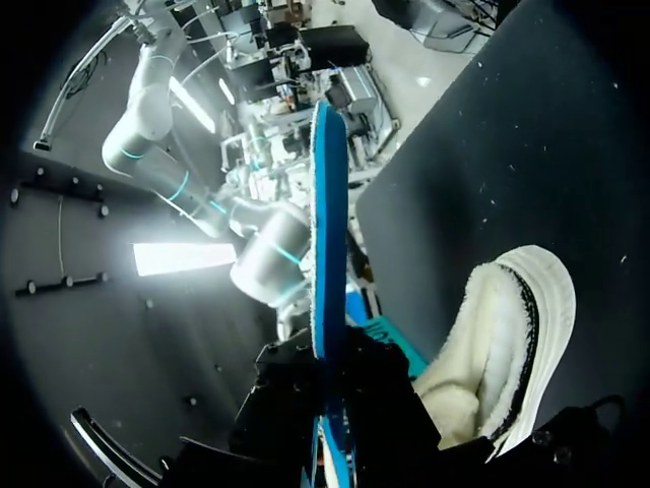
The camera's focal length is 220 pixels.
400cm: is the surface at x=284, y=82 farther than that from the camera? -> nope
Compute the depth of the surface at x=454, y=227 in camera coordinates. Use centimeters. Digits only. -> 18.9
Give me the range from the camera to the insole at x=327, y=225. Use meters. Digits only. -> 0.074
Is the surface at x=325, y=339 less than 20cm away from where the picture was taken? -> yep
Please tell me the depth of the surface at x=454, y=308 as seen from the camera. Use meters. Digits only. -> 0.223
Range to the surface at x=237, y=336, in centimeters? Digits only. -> 392.6
